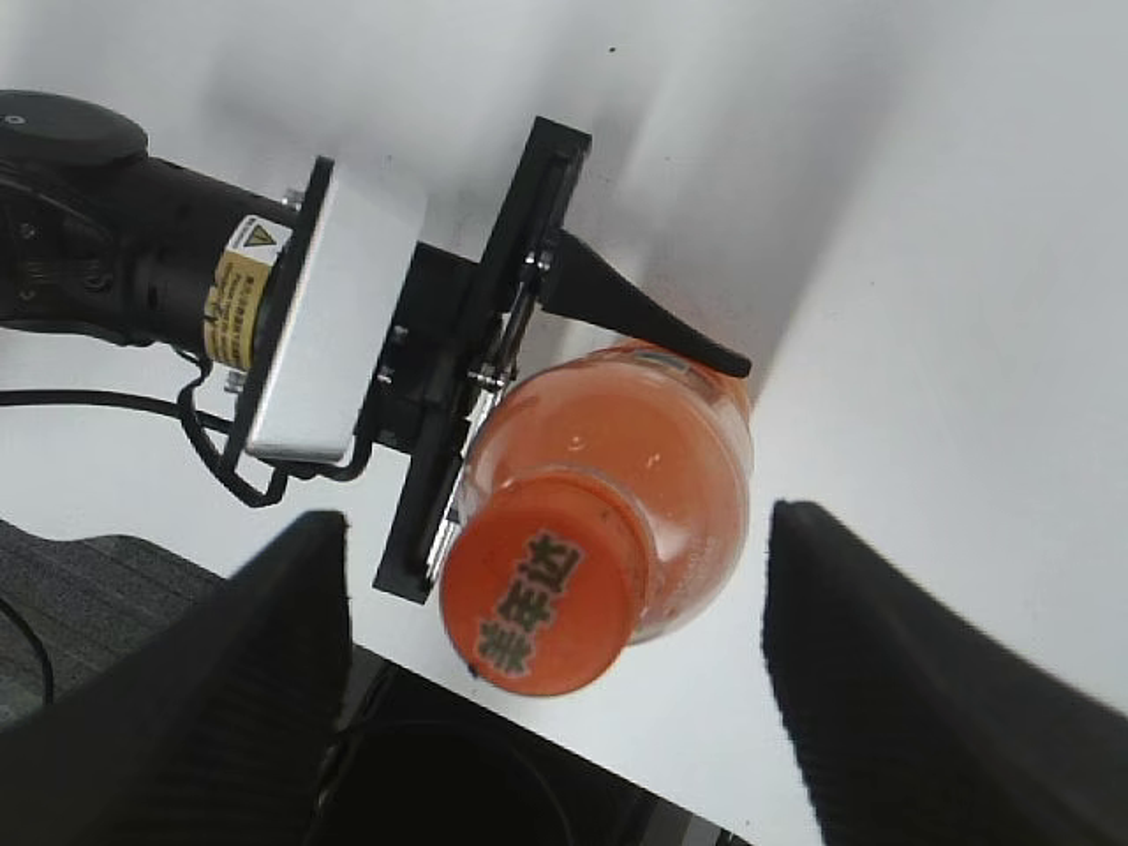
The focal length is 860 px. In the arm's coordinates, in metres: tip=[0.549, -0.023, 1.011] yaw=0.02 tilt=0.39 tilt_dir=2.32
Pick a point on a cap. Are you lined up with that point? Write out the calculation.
Cap: at (543, 605)
Spot straight below the gripper: (559, 574)
Error right in the picture ≈ -0.002 m
Error up in the picture ≈ -0.004 m
Picture right, in the arm's axes = (cos(yaw), sin(yaw)) = (cos(0.02), sin(0.02)) = (1.000, 0.020)
Picture up, in the arm's axes = (-sin(yaw), cos(yaw)) = (-0.020, 1.000)
Move = error right · picture right + error up · picture up = -0.002 · (1.000, 0.020) + (-0.004) · (-0.020, 1.000) = (-0.002, -0.004) m
Target = tip + move = (0.549, -0.023) + (-0.002, -0.004) = (0.547, -0.027) m
Length of the move = √((-0.002)² + (-0.004)²) = 0.004 m
Lined up (within 0.02 m)? 0.004 < 0.02, so yes
